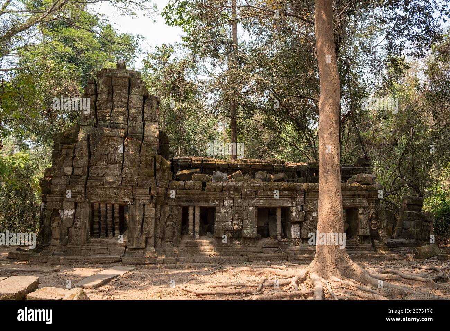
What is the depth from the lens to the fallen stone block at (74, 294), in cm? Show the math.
Opposite edges: (62, 299), (89, 299)
True size parallel to the image plane ≈ 38.1 cm
Apparent size = 89 − 62 = 27 px
Focal length ≈ 370 px
Depth = focal length × true size ÷ apparent size = 370 × 38.1 ÷ 27 = 522.1 cm
